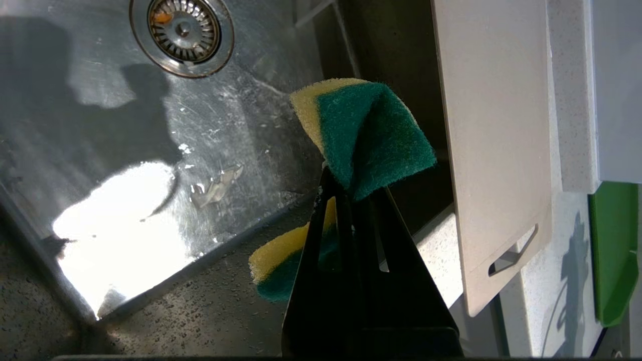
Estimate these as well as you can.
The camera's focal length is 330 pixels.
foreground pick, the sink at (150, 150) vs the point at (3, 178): The point at (3, 178)
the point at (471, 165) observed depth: 349mm
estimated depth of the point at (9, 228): 298mm
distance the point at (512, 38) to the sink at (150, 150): 440mm
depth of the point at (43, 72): 317mm
